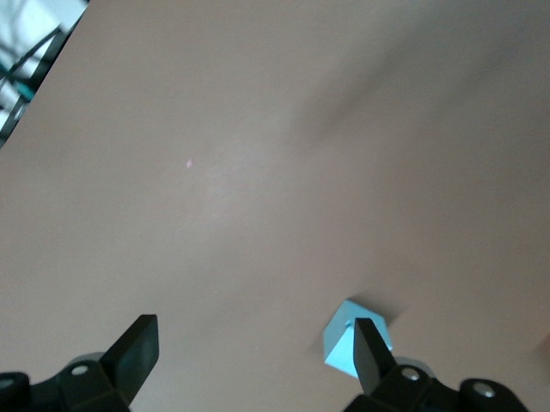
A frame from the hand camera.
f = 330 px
### If the end effector travels 10 cm straight along where it's pointed, does it stop short of the light-blue cube? (yes/no)
Yes

### Is the light-blue cube rightward of where the gripper currently is? (yes/no)
Yes

